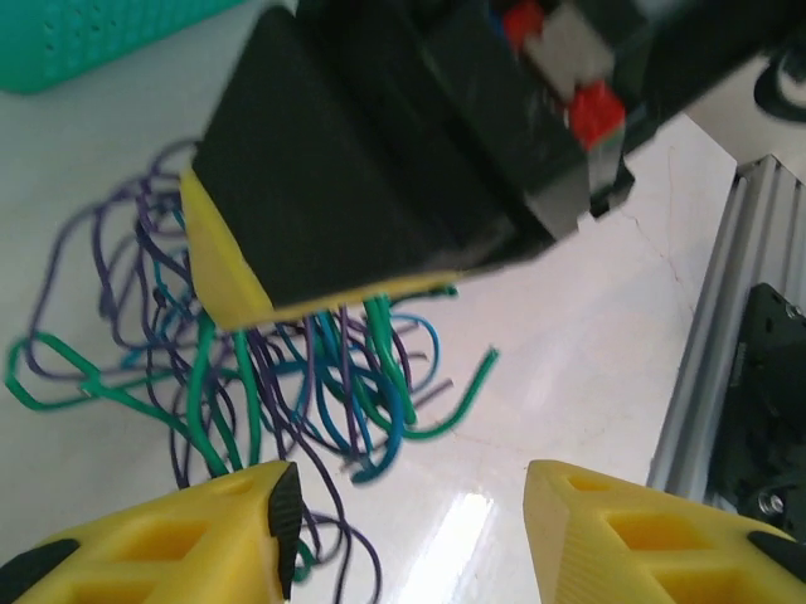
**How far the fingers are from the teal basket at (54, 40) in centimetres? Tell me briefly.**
Something like 23.1 cm.

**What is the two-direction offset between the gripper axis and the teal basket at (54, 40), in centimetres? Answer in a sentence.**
Shift 14.7 cm left and 8.1 cm up.

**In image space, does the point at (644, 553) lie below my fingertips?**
Yes.

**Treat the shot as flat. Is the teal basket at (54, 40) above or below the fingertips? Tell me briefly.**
In the shot, the teal basket at (54, 40) is above the fingertips.

